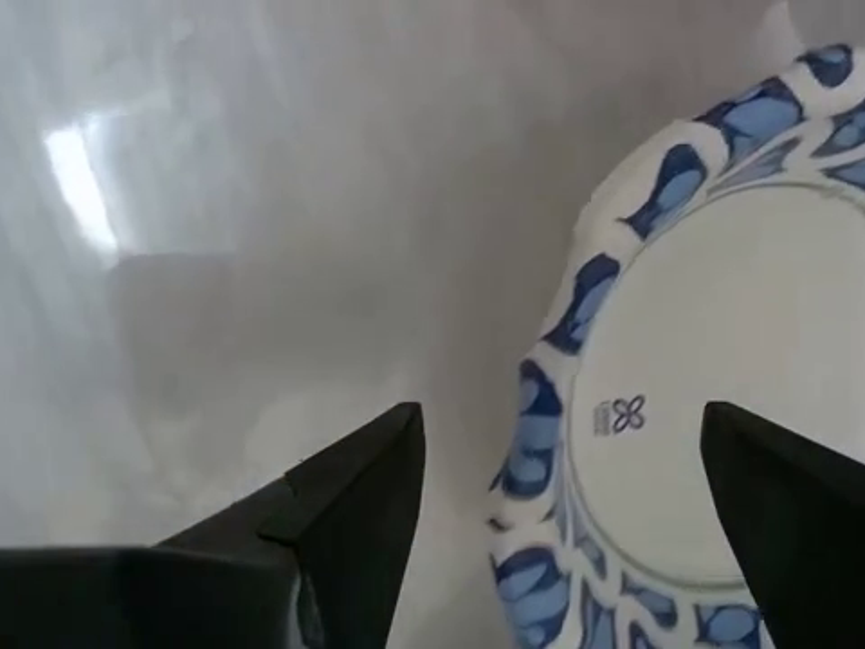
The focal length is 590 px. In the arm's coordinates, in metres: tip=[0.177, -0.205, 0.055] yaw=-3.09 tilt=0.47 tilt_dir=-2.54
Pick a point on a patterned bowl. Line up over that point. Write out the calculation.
Patterned bowl: pixel (775, 343)
Where the gripper would land: (546, 422)
Error right in the image ≈ 0.098 m
Error up in the image ≈ 0.006 m
Image right, in the arm's axes = (cos(yaw), sin(yaw)) = (cos(-3.09), sin(-3.09)) = (-0.999, -0.052)
Image up, in the arm's axes = (-sin(yaw), cos(yaw)) = (0.052, -0.999)
Move = error right · image right + error up · image up = 0.098 · (-0.999, -0.052) + 0.006 · (0.052, -0.999) = (-0.098, -0.011) m
New position = tip + move = (0.177, -0.205) + (-0.098, -0.011) = (0.079, -0.216) m
Length of the move = √((-0.098)² + (-0.011)²) = 0.099 m
Lined up before moving (within 0.02 m)? 0.099 ≥ 0.02, so no
